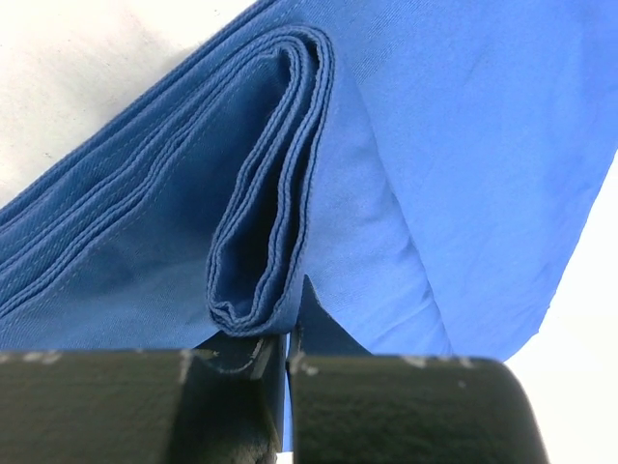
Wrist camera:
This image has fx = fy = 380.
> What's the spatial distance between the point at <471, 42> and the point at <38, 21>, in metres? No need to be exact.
My estimate is 0.14 m.
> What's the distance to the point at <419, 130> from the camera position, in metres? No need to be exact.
I'd say 0.16 m.
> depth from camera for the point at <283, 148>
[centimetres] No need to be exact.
10 cm, roughly.
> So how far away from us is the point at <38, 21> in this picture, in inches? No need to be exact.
Roughly 3 in from the viewpoint.
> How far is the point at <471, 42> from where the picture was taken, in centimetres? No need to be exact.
14 cm or so.
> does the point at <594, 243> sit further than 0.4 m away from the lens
yes
